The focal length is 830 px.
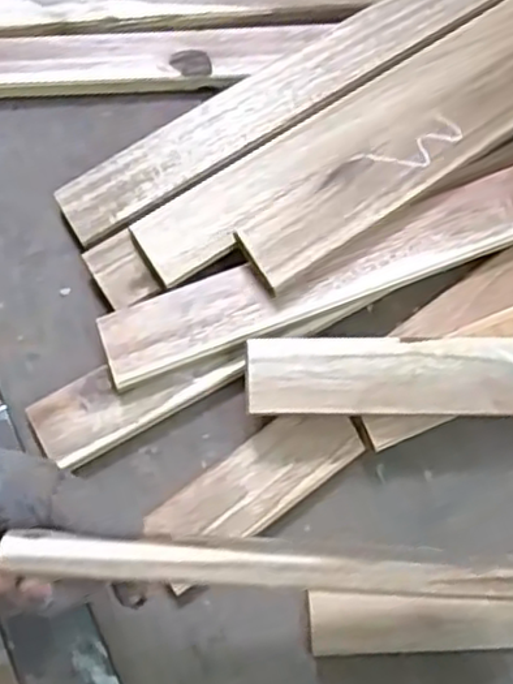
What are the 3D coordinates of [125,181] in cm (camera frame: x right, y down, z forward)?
(-9.5, -11.6, 59.1)

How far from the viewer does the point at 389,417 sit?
523mm

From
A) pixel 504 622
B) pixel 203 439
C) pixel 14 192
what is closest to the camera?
pixel 504 622

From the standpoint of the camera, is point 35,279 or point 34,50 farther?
point 34,50

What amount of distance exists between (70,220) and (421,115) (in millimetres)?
256

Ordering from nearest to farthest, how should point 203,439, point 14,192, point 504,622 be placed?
1. point 504,622
2. point 203,439
3. point 14,192

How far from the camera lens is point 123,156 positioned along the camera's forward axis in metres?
0.596

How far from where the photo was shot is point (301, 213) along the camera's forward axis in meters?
0.538

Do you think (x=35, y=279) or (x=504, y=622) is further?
(x=35, y=279)

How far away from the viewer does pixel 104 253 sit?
0.567 metres

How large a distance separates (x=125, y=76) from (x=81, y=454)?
0.297 m

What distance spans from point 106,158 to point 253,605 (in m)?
0.328

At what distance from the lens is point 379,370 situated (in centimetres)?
51.3

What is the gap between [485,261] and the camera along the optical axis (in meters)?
0.574

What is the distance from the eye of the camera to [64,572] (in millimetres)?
393

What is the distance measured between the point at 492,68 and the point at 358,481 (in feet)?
0.980

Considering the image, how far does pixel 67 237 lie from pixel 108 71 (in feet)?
0.475

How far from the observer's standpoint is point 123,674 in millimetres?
504

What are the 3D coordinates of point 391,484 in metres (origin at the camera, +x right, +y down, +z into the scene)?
(0.088, 0.093, 0.546)

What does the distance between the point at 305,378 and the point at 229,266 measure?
101mm

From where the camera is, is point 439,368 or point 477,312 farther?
point 477,312

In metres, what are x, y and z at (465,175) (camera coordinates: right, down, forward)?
(0.149, -0.120, 0.591)

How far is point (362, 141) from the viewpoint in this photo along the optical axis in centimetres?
57.0
